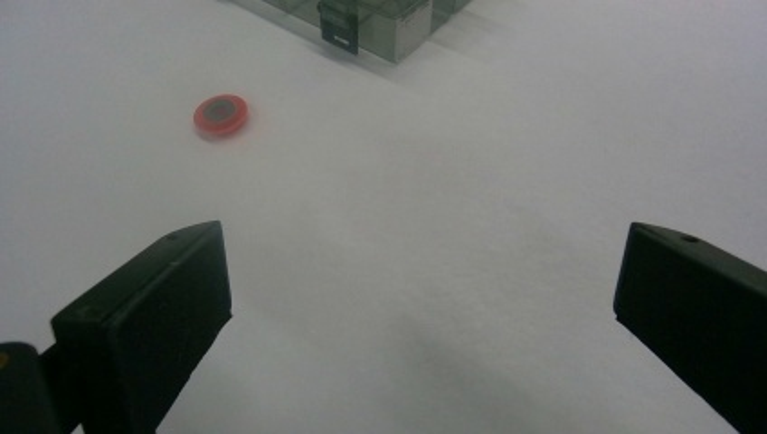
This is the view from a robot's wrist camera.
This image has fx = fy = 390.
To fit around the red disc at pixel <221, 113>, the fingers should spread 1.2 inches.
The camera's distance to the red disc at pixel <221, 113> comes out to 8.4 inches.
